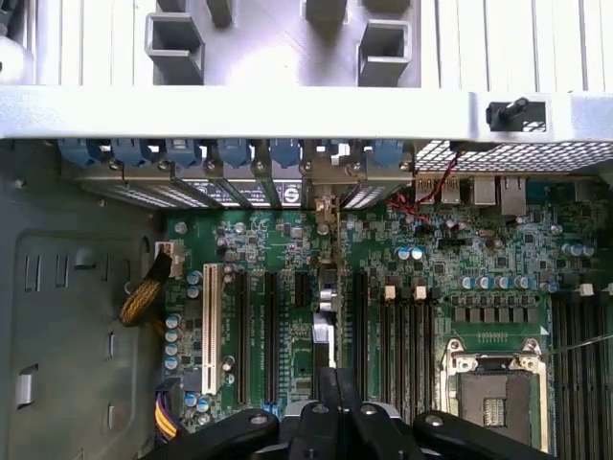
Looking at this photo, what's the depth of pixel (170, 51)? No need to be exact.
10 in

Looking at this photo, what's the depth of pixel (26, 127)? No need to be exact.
5 in

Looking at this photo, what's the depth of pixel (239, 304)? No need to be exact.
10 in

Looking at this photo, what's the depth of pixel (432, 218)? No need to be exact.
11 in

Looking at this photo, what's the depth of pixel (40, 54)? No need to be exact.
12 in

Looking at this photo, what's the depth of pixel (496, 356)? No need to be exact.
10 in

